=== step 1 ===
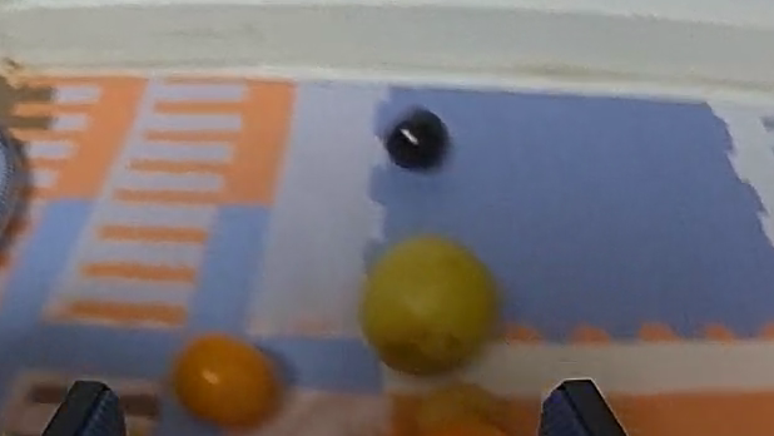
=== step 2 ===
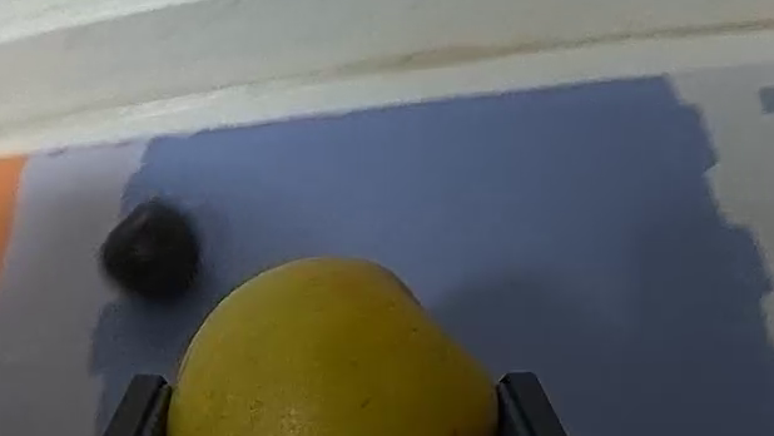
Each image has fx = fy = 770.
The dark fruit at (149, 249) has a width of 3 centimetres.
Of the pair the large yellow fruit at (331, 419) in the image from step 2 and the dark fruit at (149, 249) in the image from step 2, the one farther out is the dark fruit.
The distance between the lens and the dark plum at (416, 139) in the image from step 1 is 36 centimetres.
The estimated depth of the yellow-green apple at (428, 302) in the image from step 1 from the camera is 25 centimetres.
